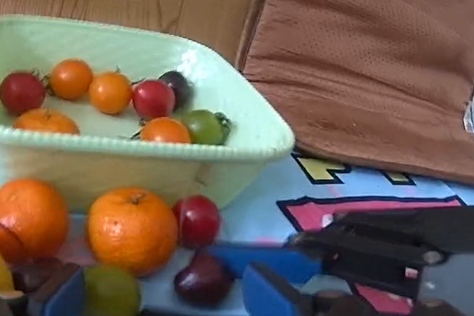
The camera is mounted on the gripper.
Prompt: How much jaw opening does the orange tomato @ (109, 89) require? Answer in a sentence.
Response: The true width of the orange tomato @ (109, 89) is 2.5 centimetres.

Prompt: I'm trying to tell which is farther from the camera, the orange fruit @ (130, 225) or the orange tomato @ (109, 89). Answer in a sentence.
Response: Of the orange fruit @ (130, 225) and the orange tomato @ (109, 89), the one farther from the camera is the orange tomato.

